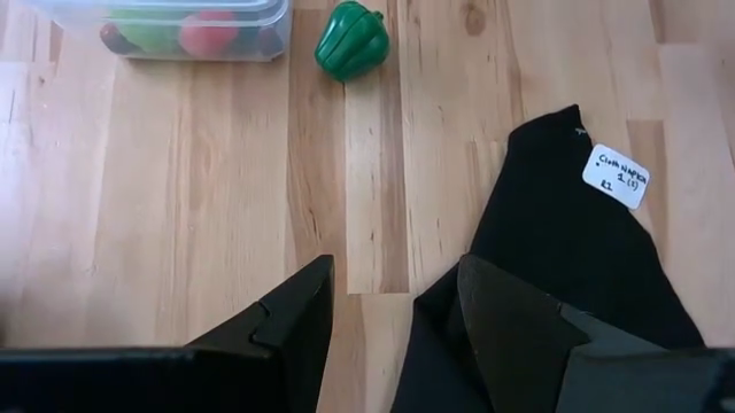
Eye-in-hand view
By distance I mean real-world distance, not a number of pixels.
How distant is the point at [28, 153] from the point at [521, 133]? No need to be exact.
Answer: 37 cm
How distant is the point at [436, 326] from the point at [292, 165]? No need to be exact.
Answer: 15 cm
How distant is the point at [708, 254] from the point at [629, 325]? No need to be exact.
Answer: 9 cm
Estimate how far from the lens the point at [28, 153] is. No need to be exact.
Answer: 27 cm
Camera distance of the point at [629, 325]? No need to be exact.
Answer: 25 cm
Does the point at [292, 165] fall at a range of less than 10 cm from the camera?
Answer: nope
